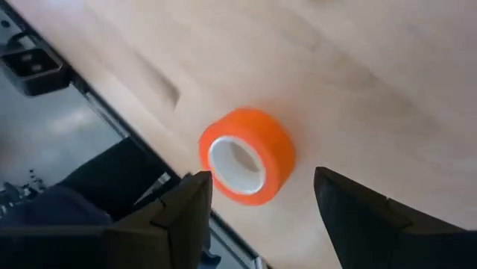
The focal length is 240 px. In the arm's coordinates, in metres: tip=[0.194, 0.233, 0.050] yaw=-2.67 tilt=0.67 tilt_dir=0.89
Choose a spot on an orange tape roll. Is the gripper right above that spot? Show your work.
Orange tape roll: pixel (246, 145)
Going straight down, the gripper lands at: (306, 128)
Error right in the image ≈ -0.026 m
Error up in the image ≈ -0.010 m
Image right, in the arm's axes = (cos(yaw), sin(yaw)) = (cos(-2.67), sin(-2.67)) = (-0.891, -0.454)
Image up, in the arm's axes = (-sin(yaw), cos(yaw)) = (0.454, -0.891)
Move = error right · image right + error up · image up = -0.026 · (-0.891, -0.454) + (-0.010) · (0.454, -0.891) = (0.019, 0.021) m
New position = tip + move = (0.194, 0.233) + (0.019, 0.021) = (0.213, 0.254) m
Distance to move = √(0.019² + 0.021²) = 0.028 m
Lined up (within 0.02 m)? 0.028 ≥ 0.02, so no
